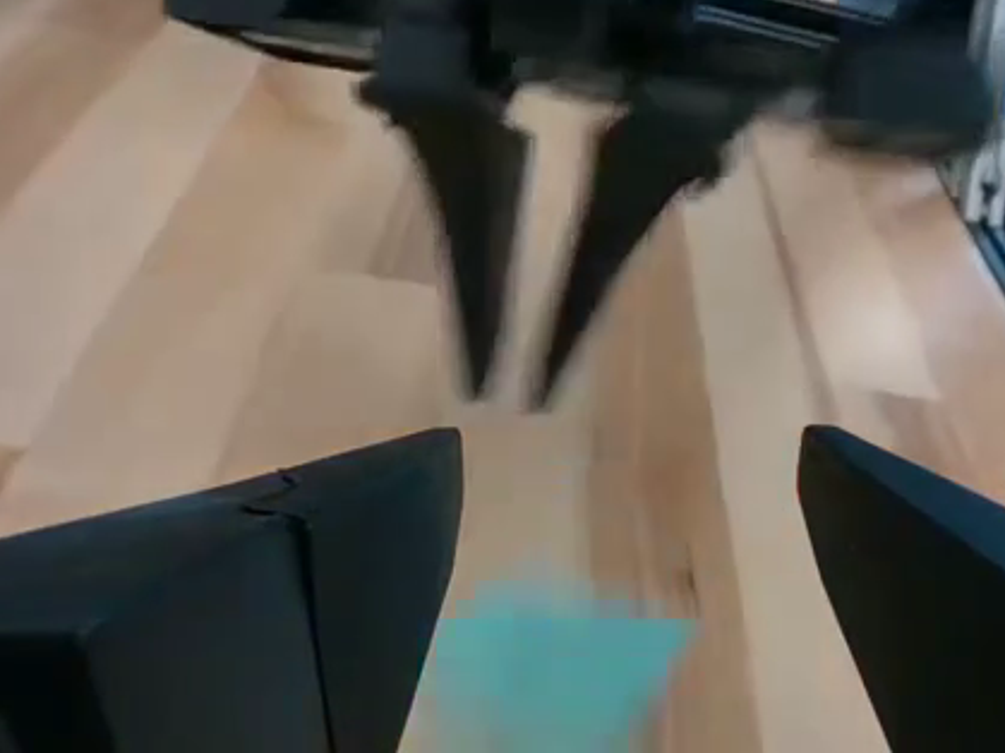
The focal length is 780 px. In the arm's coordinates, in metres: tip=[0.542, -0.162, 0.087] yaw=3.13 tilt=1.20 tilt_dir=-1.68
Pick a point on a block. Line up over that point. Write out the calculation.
Block: at (557, 646)
Going straight down, the gripper lands at: (511, 709)
Error right in the image ≈ 0.010 m
Error up in the image ≈ 0.015 m
Image right, in the arm's axes = (cos(yaw), sin(yaw)) = (cos(3.13), sin(3.13)) = (-1.000, 0.012)
Image up, in the arm's axes = (-sin(yaw), cos(yaw)) = (-0.012, -1.000)
Move = error right * image right + error up * image up = 0.010 * (-1.000, 0.012) + 0.015 * (-0.012, -1.000) = (-0.010, -0.015) m
Goal = tip + move = (0.542, -0.162) + (-0.010, -0.015) = (0.532, -0.177) m
Distance to move = sqrt((-0.010)^2 + (-0.015)^2) = 0.018 m
Lined up to begin with (within 0.02 m)? 0.018 < 0.02, so yes
